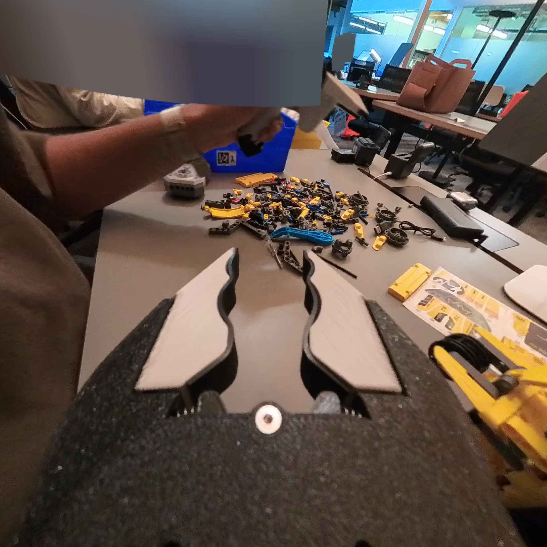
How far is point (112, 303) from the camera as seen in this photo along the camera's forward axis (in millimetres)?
229

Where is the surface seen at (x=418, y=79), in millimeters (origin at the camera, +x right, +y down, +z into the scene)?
(1065, -1419, 1680)

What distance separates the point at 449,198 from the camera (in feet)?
1.74

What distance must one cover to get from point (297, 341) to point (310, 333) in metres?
0.16

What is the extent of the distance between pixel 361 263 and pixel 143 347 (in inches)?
12.23

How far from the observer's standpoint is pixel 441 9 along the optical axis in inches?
189.04

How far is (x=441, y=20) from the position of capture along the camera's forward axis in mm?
4850

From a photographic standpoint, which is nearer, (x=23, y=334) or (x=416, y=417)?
(x=416, y=417)

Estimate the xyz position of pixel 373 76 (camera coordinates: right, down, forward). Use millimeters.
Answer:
(1995, -3930, 4584)

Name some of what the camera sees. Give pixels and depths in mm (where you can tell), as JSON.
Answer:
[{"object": "yellow model", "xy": [497, 393], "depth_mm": 139}, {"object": "printed sheet", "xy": [461, 308], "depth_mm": 293}, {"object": "yellow flat block", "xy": [410, 281], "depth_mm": 305}, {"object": "blue bin", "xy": [261, 156]}]

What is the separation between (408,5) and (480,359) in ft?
26.00

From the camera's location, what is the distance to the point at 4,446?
13.7 centimetres

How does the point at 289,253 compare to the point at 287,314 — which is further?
the point at 289,253

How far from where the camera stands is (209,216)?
363 mm

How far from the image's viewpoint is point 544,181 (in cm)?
187.9

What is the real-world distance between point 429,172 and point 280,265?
3.58 metres

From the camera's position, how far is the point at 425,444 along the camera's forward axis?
0.05 metres

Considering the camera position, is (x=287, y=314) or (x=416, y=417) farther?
(x=287, y=314)
